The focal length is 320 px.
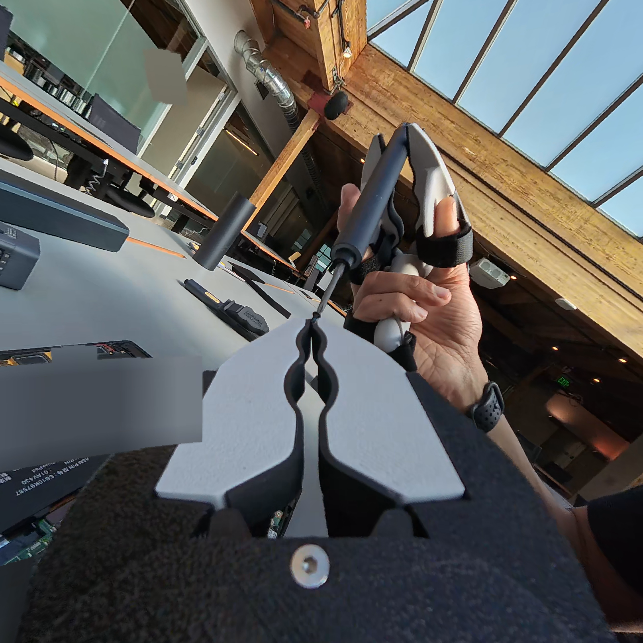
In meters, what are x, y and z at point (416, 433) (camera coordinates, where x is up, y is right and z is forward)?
(-0.027, 0.022, 0.074)

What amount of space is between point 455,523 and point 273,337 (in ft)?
0.24

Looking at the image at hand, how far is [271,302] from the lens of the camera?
3.339 feet

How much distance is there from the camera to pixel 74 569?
4.8 centimetres

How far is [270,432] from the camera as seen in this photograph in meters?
0.07

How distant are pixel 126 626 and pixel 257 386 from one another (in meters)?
0.05

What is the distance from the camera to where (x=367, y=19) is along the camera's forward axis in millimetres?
5018

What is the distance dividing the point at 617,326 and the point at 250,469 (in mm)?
6213

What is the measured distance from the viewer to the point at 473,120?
495.5 cm

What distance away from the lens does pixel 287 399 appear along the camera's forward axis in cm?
8.4

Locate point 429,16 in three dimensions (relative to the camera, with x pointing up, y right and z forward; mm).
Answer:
(3859, 1375, 4466)

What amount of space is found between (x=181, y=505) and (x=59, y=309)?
311mm

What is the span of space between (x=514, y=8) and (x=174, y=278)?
5.31 m

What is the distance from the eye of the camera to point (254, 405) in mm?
81

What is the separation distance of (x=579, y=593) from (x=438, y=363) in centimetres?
19.4

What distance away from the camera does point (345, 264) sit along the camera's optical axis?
0.16 meters

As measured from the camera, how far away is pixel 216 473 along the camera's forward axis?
0.06 meters

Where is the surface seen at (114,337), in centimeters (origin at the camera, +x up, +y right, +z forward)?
(-1.7, -19.9, 30.2)
